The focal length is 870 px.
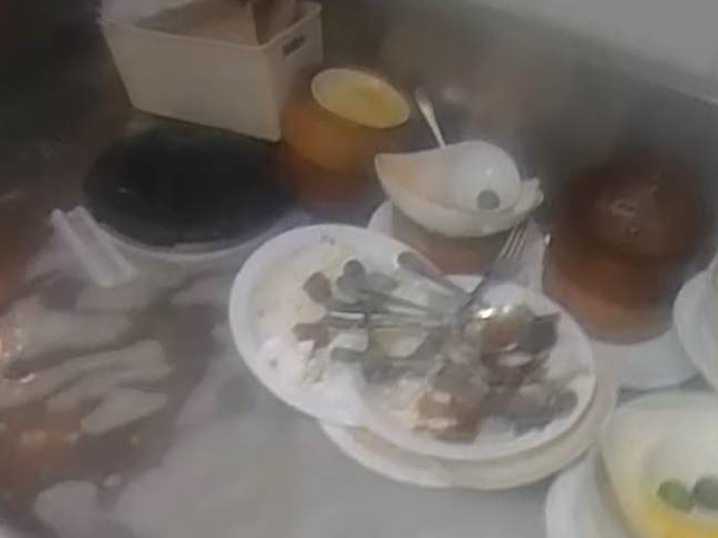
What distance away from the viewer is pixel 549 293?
2.859 feet

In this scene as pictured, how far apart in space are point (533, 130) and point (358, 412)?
485mm

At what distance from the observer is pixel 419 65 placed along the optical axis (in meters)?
1.021

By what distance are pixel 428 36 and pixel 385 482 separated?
1.649 feet

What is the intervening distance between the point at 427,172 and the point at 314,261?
0.175 metres

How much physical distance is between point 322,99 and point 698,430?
548 millimetres

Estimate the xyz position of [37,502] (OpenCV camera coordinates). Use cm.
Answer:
(-25.2, 18.4, 69.0)

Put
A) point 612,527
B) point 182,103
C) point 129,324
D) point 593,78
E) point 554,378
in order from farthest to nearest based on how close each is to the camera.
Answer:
point 182,103, point 593,78, point 129,324, point 554,378, point 612,527

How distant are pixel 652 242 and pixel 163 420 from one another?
52.1 centimetres

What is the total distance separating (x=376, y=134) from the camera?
100.5cm

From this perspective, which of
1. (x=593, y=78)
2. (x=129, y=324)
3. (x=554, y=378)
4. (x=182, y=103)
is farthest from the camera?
(x=182, y=103)

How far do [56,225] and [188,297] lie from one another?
0.187 m

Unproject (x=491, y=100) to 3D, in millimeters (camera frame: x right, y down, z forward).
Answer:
(160, -204, 1039)

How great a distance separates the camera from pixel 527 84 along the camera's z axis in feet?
3.267

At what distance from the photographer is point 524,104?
3.378ft

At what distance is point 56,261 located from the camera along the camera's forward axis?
929mm

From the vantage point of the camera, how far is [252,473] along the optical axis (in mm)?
727

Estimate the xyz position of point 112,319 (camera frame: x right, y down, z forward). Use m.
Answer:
(-0.243, 0.049, 0.861)

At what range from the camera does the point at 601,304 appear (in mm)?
848

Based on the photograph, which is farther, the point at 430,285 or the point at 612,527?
the point at 430,285

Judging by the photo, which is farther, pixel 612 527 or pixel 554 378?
pixel 554 378

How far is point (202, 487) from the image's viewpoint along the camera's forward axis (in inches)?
28.19

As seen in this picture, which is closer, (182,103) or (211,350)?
(211,350)
